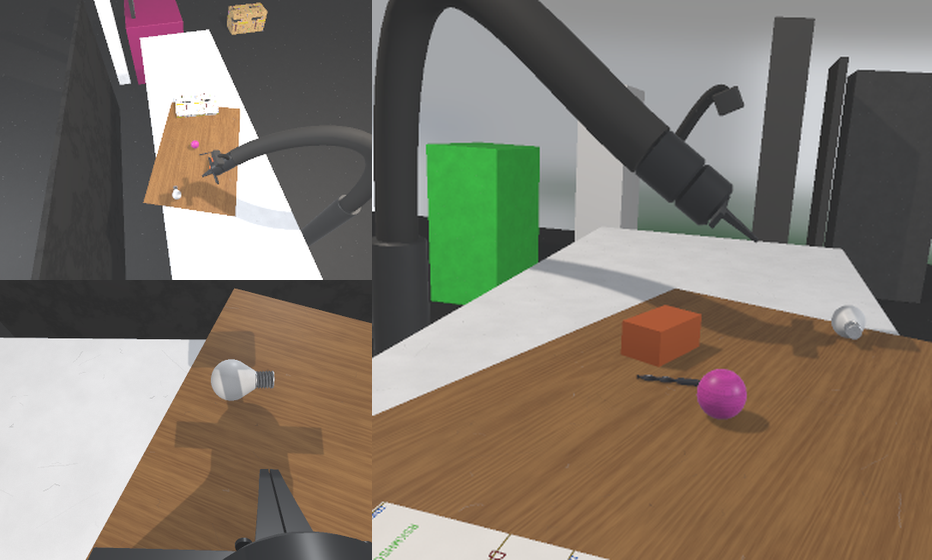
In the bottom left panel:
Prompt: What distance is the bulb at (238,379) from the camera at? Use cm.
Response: 24.7 centimetres

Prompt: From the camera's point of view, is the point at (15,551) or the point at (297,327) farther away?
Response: the point at (297,327)

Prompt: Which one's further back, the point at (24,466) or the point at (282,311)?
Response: the point at (282,311)

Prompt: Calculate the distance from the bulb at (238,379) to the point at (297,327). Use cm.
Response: 11.9 centimetres

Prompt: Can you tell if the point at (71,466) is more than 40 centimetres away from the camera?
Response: no

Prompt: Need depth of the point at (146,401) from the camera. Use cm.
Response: 29.1 centimetres

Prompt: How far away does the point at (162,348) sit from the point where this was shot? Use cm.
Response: 31.9 centimetres

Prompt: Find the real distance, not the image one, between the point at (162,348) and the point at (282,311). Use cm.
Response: 14.3 centimetres

